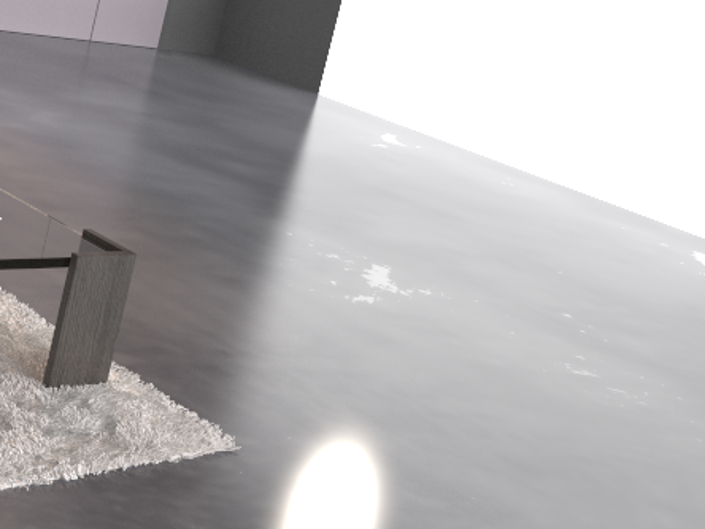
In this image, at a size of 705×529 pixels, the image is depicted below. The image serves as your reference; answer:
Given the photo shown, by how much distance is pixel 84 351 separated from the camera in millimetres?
2723

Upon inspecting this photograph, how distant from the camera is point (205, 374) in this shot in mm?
3032

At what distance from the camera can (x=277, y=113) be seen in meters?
6.71

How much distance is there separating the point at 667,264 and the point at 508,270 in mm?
1071

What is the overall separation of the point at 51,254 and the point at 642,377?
74.6 inches

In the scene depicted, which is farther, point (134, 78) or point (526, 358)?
point (134, 78)

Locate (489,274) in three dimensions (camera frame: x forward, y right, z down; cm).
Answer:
(462, 44, 3)

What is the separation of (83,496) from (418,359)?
135 cm

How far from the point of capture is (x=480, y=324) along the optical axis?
157 inches

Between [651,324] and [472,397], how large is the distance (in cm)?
134

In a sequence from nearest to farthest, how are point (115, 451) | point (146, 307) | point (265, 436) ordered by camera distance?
point (115, 451), point (265, 436), point (146, 307)

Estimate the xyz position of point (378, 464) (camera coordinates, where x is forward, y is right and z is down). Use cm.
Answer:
(281, 5, 39)

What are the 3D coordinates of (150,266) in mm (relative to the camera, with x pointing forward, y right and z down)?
(3696, -534, 4)

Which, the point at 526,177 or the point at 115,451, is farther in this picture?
the point at 526,177

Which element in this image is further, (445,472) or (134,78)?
(134,78)

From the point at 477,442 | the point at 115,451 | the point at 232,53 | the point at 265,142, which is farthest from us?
the point at 232,53

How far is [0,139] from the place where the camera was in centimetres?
467

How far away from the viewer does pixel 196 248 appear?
13.1ft

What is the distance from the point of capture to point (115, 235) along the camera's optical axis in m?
3.89

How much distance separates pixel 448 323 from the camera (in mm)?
3926

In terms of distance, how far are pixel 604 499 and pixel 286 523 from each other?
81 centimetres

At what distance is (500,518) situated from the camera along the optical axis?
8.92 ft

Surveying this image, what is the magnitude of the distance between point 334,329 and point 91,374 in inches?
37.5
